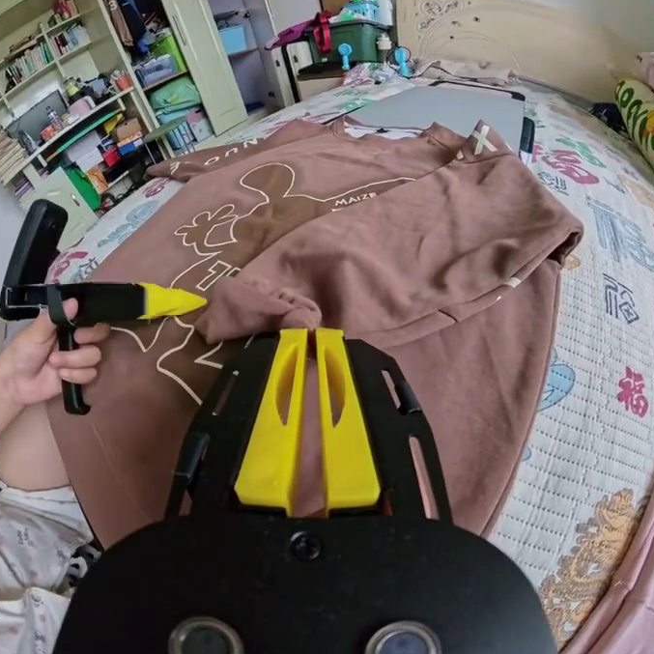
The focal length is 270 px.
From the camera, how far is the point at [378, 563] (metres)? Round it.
Estimated at 0.04 metres.
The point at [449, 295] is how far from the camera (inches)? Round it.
About 12 inches from the camera.
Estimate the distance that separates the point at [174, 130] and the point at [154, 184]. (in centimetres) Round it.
Straight line: 239 centimetres.
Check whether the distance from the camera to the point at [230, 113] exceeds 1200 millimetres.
yes
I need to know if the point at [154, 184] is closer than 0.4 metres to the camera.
no
